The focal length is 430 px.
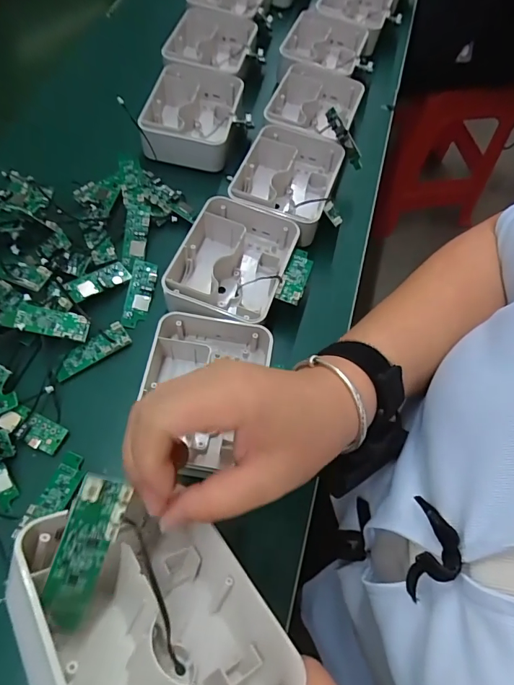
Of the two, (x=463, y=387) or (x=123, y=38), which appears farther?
(x=123, y=38)

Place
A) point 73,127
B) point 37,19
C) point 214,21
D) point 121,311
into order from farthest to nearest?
point 73,127 → point 37,19 → point 214,21 → point 121,311

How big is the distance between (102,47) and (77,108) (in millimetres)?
228

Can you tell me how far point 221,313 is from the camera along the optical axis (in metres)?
0.377

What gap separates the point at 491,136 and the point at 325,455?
4.127 feet

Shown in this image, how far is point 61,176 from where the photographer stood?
54.50 inches

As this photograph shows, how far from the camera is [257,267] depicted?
0.436m

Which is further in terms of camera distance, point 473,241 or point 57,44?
point 57,44

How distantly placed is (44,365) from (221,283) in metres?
0.179

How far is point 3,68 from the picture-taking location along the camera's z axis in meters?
1.116

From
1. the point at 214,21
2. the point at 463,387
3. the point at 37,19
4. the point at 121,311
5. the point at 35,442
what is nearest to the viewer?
the point at 463,387

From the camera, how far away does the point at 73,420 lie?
0.363m

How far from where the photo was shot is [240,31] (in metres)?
0.594

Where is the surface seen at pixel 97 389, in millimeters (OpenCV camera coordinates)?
(-140, 41, 376)

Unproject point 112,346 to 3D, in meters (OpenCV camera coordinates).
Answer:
(-0.130, 0.004, 0.386)

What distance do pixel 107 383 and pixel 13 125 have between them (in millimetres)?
1232

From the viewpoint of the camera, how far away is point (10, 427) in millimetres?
346

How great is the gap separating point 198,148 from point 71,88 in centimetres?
92.5

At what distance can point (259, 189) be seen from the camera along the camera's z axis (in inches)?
21.10

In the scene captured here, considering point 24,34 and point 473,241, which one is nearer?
point 473,241

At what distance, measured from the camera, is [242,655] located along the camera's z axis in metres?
0.224

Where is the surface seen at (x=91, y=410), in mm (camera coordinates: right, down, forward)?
(-142, 59, 369)

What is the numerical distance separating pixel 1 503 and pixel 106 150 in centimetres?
125.9
